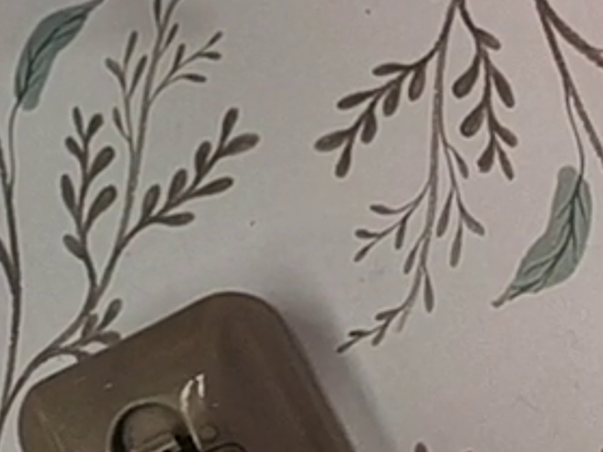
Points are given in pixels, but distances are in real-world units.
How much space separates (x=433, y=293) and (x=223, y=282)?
0.036 meters

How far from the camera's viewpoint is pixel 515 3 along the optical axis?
132 mm

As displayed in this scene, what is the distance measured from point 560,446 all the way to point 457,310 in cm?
3.0

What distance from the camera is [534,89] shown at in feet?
0.423

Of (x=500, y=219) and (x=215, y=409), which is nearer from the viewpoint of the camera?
(x=215, y=409)

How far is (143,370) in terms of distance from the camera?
0.356ft

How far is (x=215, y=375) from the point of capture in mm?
107

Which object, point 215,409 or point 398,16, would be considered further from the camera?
point 398,16

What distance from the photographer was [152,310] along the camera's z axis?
0.427 feet

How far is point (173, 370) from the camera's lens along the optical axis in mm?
108

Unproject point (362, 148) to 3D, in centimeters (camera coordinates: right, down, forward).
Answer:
(1.1, -1.4, 13.1)

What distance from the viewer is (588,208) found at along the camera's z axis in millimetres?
125

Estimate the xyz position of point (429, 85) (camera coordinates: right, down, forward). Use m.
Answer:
(0.023, -0.025, 0.131)

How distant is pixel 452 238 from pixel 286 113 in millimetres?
37

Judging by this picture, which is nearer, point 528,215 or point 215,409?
point 215,409

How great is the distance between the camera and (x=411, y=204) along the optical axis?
0.128 m

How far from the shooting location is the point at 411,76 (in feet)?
0.432

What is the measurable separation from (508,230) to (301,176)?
0.038 metres

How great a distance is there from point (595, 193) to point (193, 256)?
0.238 feet

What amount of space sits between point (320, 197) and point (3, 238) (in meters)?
0.062

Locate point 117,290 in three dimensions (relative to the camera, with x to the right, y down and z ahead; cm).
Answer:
(-3.3, 1.2, 13.1)
